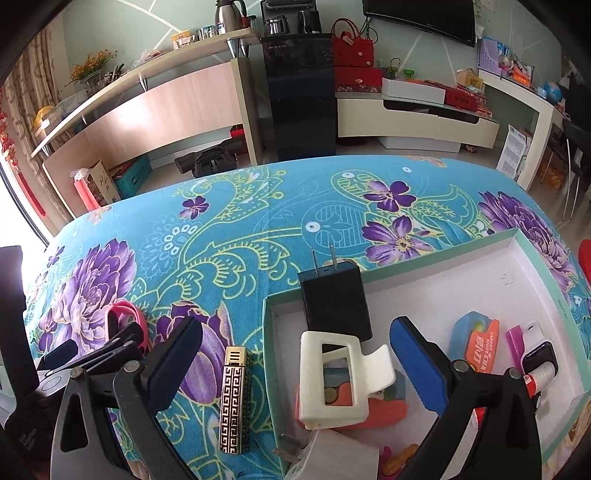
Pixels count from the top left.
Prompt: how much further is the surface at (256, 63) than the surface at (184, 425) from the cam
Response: approx. 0.81 meters

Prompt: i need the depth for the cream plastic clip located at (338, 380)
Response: approx. 0.12 meters

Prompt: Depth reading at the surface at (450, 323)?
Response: approx. 0.15 meters

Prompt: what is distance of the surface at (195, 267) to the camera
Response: approx. 0.21 meters

